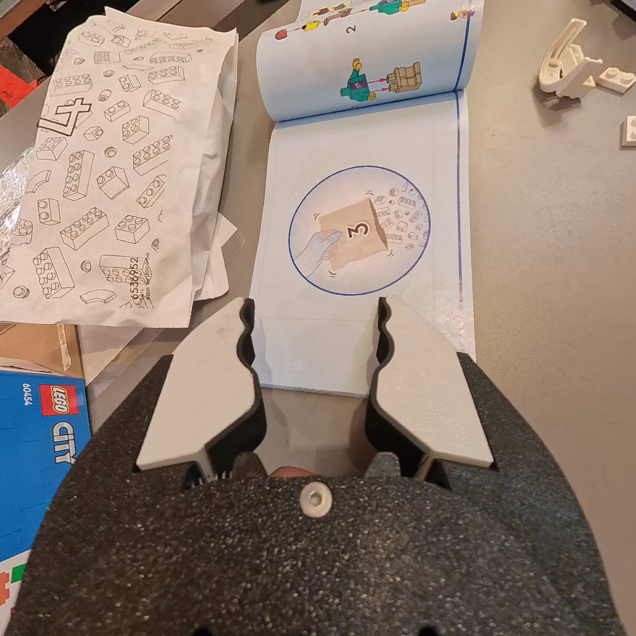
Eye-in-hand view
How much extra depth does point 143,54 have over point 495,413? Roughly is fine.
13 cm.

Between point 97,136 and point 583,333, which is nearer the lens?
Point 583,333.

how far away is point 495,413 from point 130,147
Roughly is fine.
23 cm.

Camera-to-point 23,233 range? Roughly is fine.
16 cm.

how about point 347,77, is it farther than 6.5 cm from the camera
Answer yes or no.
Yes.

